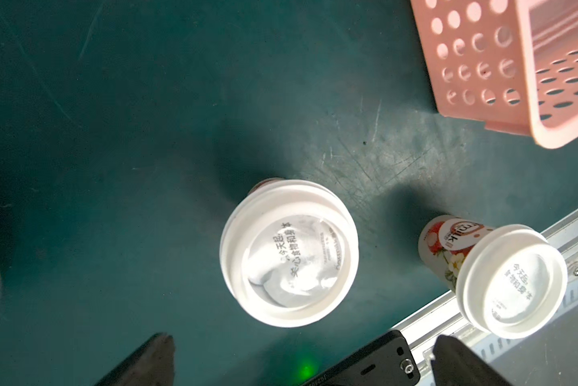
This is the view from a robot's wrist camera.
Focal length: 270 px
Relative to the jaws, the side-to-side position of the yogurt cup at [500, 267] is 11.6 centimeters to the right.
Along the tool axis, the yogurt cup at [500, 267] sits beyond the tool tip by 6.4 centimeters.
